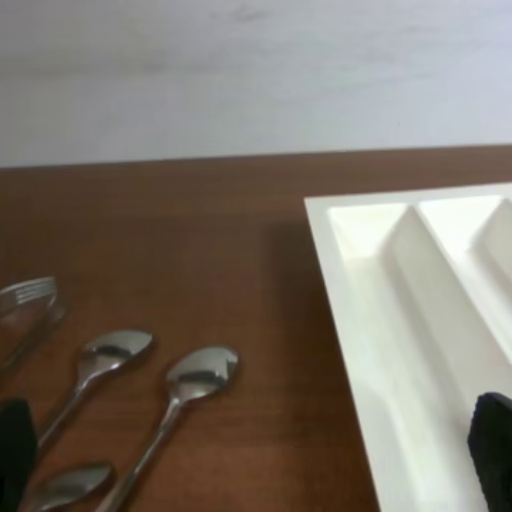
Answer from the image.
After a 90-degree clockwise rotation of the image, is the fork near column 37, row 289 positioned above or below the spoon near column 199, row 376?
above
Which side edge of the image, right or left, would the fork near column 37, row 289 reach first if pushed sideways along the shortest route out?
left
